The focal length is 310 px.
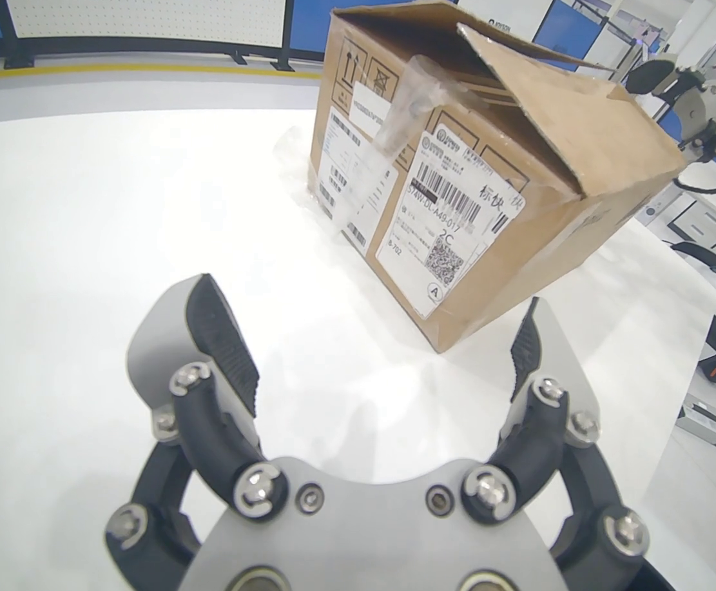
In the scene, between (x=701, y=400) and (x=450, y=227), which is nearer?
(x=450, y=227)

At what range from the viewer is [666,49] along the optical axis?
13.976 ft

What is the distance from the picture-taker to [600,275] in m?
0.400

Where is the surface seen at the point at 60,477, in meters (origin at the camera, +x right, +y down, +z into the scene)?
(-0.154, 0.094, 0.158)

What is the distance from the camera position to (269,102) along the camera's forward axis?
181.3cm

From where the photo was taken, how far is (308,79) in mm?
2154

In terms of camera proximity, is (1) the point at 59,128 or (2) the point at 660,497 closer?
(1) the point at 59,128

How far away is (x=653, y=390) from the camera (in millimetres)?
296

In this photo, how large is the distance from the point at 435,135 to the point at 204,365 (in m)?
0.183

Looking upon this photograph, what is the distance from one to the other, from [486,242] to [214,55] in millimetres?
2577

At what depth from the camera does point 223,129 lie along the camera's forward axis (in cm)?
37.7

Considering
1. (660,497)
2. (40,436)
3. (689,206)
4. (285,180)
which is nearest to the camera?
(40,436)

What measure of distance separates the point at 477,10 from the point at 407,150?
11.056ft

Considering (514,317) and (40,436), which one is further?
(514,317)

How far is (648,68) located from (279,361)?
530mm

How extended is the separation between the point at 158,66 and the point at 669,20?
8.179 m

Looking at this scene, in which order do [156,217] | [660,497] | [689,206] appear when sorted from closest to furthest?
[156,217]
[660,497]
[689,206]

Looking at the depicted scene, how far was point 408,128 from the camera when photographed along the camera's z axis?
0.668ft

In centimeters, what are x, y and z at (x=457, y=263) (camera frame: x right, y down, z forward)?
(6.9, -2.2, 21.1)

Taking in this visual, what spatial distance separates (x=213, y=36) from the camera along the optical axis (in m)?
1.825

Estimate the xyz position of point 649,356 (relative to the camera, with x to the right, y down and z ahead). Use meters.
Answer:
(0.336, 0.072, 0.326)

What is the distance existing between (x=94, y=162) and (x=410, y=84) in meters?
0.307

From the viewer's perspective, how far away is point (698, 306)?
1.401ft
